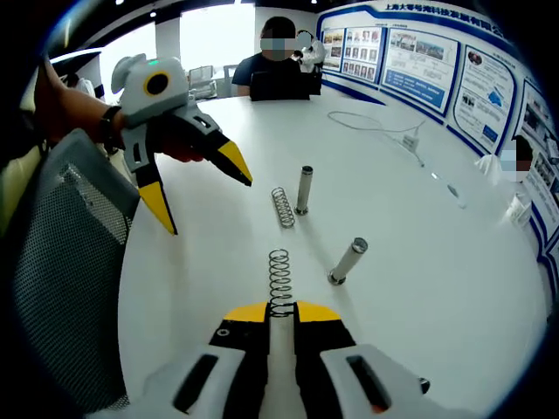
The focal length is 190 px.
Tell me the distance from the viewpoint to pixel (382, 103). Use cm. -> 210.2 centimeters or so.
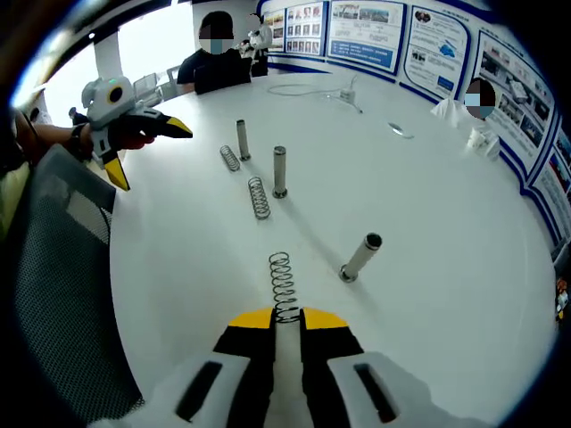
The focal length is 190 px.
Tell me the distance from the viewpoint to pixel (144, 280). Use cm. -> 13.8 centimeters or so.
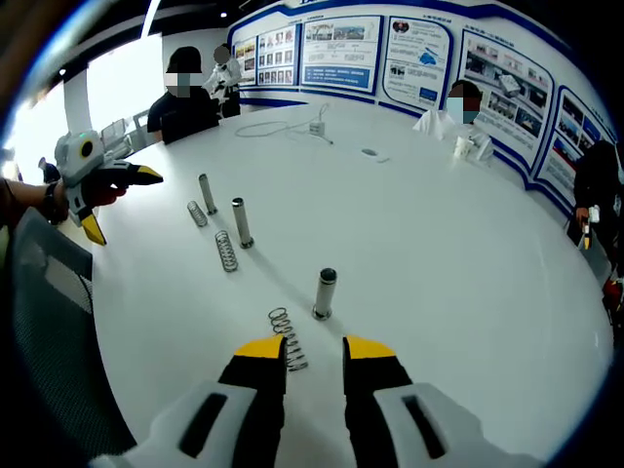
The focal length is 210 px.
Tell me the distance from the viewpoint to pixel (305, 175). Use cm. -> 34.0 centimeters or so.
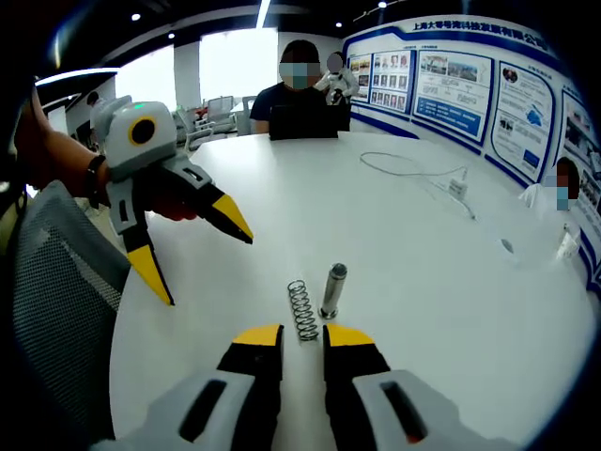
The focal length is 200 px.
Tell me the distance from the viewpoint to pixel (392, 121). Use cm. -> 257.6 centimeters or so.
